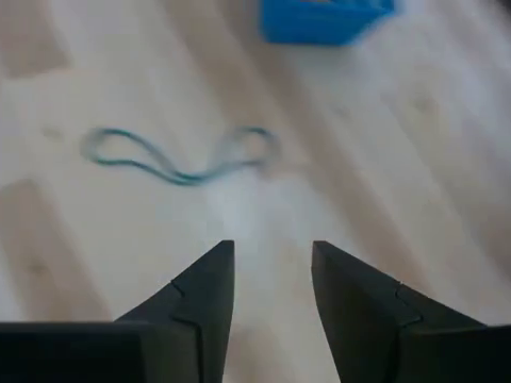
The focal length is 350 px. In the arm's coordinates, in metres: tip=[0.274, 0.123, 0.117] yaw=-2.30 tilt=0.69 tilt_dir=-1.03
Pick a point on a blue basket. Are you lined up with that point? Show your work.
Blue basket: at (298, 21)
Spot straight below the gripper: (208, 277)
Gap right in the picture: about 0.064 m
Gap up in the picture: about 0.205 m
Picture right, in the arm's axes = (cos(yaw), sin(yaw)) = (cos(-2.30), sin(-2.30)) = (-0.666, -0.746)
Picture up, in the arm's axes = (-sin(yaw), cos(yaw)) = (0.746, -0.666)
Move = gap right * picture right + gap up * picture up = 0.064 * (-0.666, -0.746) + 0.205 * (0.746, -0.666) = (0.110, -0.184) m
Goal = tip + move = (0.274, 0.123) + (0.110, -0.184) = (0.384, -0.061) m
Distance to move = sqrt(0.110^2 + (-0.184)^2) = 0.214 m
Lined up (within 0.02 m)? 0.214 >= 0.02, so no
